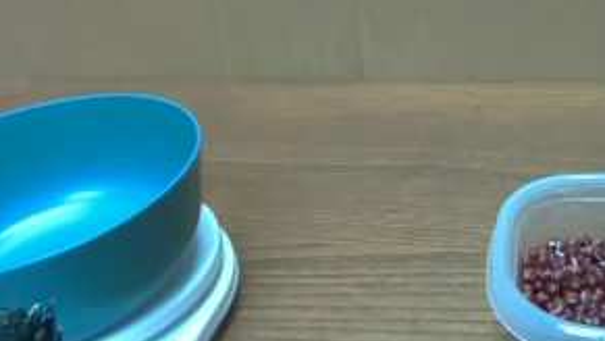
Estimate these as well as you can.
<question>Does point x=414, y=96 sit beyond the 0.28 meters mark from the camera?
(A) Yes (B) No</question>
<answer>A</answer>
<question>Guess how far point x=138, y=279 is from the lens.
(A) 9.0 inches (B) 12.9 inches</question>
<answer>B</answer>
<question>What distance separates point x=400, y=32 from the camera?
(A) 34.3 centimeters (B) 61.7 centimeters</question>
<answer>B</answer>
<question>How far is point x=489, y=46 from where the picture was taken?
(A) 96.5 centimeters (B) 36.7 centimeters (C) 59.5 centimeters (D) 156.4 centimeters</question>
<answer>C</answer>
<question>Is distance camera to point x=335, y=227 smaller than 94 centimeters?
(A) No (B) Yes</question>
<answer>B</answer>
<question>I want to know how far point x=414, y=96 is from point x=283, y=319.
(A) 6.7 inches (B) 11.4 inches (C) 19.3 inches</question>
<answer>B</answer>
